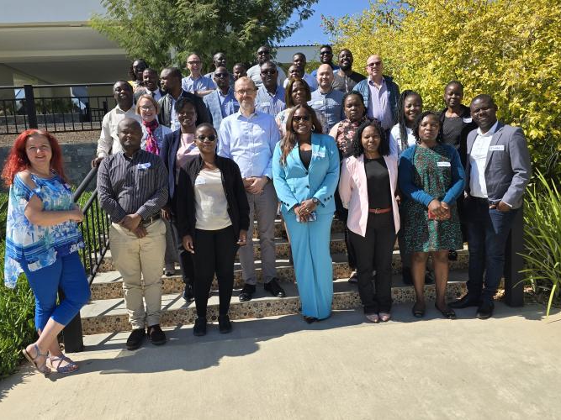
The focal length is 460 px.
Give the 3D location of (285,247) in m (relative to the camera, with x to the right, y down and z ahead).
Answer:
(0.06, 0.43, 5.28)

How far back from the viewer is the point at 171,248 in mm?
4925

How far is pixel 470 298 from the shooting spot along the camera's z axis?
14.4 ft

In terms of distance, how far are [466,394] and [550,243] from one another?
7.22 ft

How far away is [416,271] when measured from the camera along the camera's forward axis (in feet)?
14.0

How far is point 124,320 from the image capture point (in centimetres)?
417

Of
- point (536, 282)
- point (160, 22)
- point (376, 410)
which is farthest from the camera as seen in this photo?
point (160, 22)

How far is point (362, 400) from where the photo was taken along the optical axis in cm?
295

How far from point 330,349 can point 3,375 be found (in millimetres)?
2484

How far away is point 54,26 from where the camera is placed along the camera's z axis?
1507cm

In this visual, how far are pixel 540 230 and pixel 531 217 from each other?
30cm

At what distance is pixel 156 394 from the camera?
3.10 metres

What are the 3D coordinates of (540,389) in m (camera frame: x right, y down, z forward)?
(1.68, 1.16, 3.01)

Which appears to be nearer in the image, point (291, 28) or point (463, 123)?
point (463, 123)

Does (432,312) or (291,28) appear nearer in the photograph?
(432,312)

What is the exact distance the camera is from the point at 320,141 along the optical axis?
413cm

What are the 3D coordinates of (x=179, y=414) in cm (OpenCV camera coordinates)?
(-63, 128, 286)

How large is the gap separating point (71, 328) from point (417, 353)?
2.78 m

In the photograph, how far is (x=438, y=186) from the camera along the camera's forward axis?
4.09m

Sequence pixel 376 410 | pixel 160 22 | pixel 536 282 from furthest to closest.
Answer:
1. pixel 160 22
2. pixel 536 282
3. pixel 376 410

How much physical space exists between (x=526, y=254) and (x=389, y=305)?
1.60 m

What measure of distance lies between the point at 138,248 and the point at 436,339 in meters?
2.53
